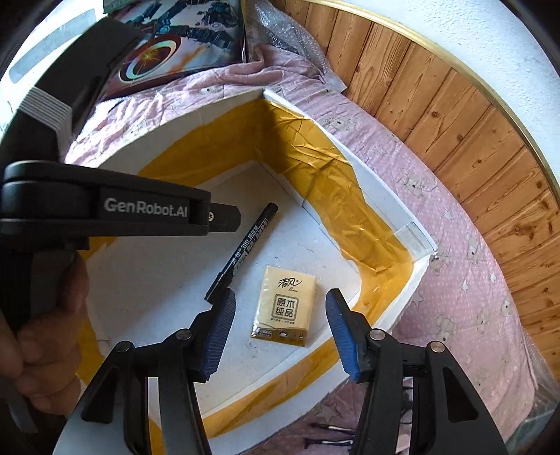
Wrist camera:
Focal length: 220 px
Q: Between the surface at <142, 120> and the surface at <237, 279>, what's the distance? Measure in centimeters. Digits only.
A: 35.3
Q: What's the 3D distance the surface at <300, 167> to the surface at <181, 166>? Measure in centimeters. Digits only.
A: 12.7
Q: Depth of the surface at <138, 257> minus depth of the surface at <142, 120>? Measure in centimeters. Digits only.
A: -8.7
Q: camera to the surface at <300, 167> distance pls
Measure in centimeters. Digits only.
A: 22.0
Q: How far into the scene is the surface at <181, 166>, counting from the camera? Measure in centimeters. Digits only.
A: 20.2
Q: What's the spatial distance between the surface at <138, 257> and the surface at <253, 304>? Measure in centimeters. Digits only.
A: 14.9
